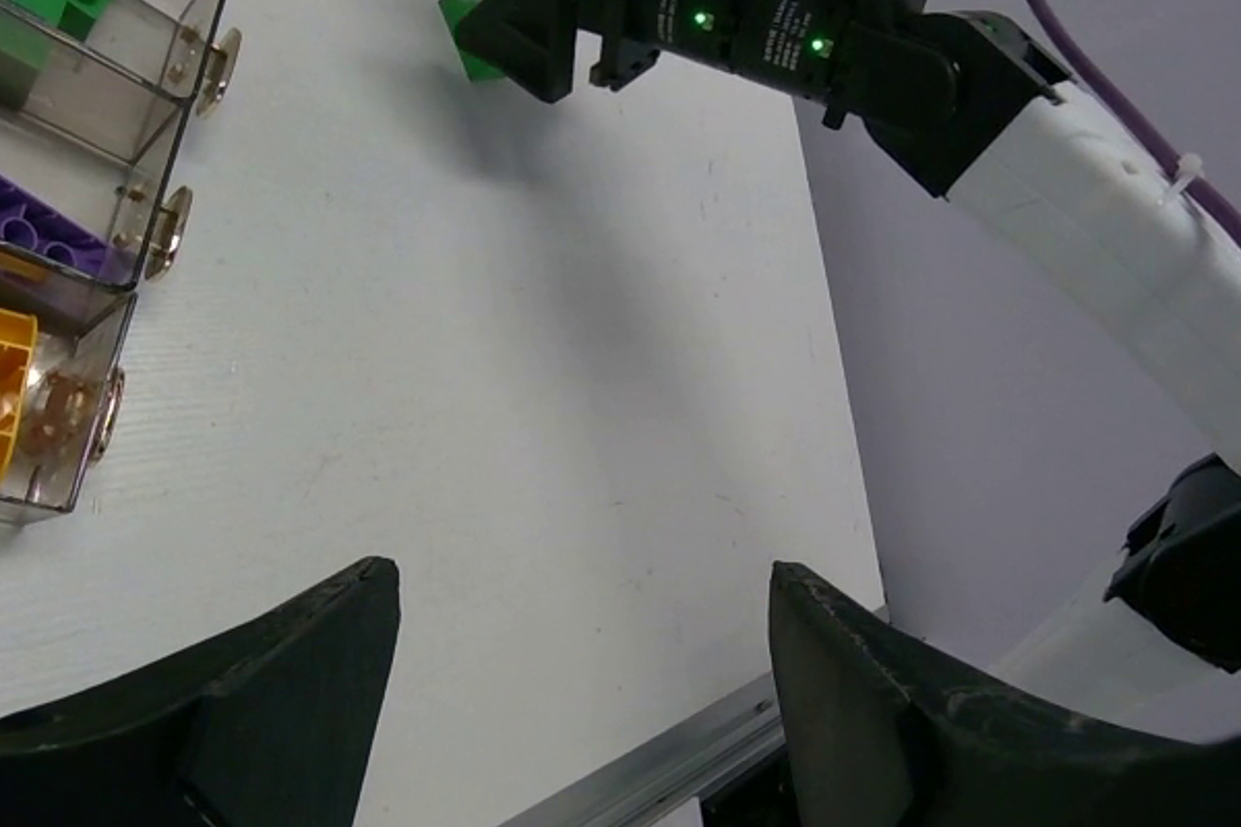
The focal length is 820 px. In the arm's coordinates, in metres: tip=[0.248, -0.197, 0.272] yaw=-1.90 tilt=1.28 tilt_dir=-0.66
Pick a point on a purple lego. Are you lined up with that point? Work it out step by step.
Purple lego: pixel (1, 209)
Spot straight below the gripper: (118, 633)
Error right in the image ~ -0.067 m
Error up in the image ~ 0.145 m
Image right, in the arm's axes = (cos(yaw), sin(yaw)) = (cos(-1.90), sin(-1.90)) = (-0.323, -0.946)
Image up, in the arm's axes = (-sin(yaw), cos(yaw)) = (0.946, -0.323)
Move = error right * image right + error up * image up = -0.067 * (-0.323, -0.946) + 0.145 * (0.946, -0.323) = (0.159, 0.017) m
Target = tip + move = (0.248, -0.197) + (0.159, 0.017) = (0.407, -0.180) m
Length of the move = sqrt(0.159**2 + 0.017**2) = 0.160 m
Lined up (within 0.02 m)? 0.160 >= 0.02, so no
